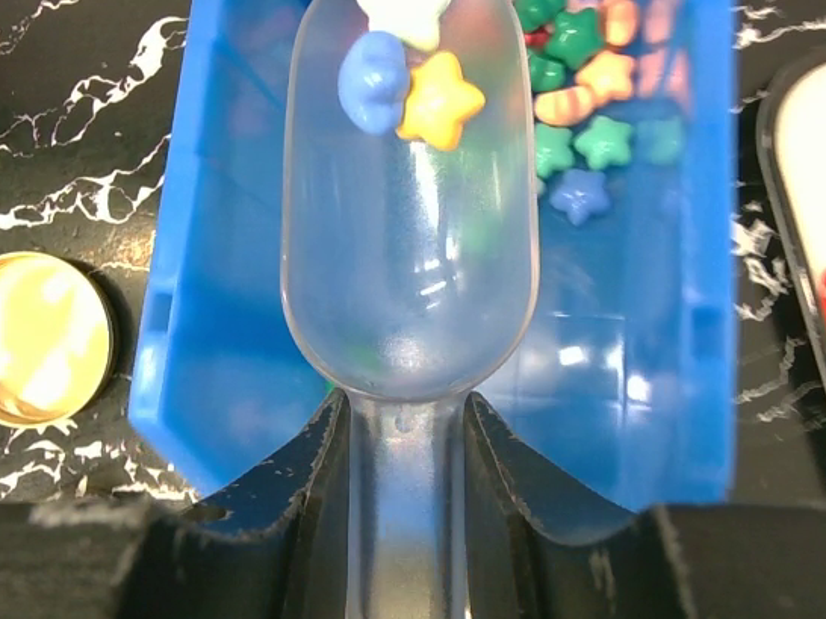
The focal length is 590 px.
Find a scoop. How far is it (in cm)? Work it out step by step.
Location: (412, 238)
Opposite edges: (288, 320), (528, 320)
Apparent size = 528 - 288 = 240 px
Real size ≈ 5.4 cm
Distance = focal length × real size / apparent size = 590 × 5.4 / 240 = 13.3 cm
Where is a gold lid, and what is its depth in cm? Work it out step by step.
Location: (24, 332)
Opposite edges: (26, 253), (26, 426)
Apparent size = 426 - 253 = 173 px
Real size ≈ 8.6 cm
Distance = focal length × real size / apparent size = 590 × 8.6 / 173 = 29.3 cm
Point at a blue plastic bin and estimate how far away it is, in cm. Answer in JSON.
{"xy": [616, 385], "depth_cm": 24.2}
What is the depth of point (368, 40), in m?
0.134
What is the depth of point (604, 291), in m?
0.245
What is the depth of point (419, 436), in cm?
12.7
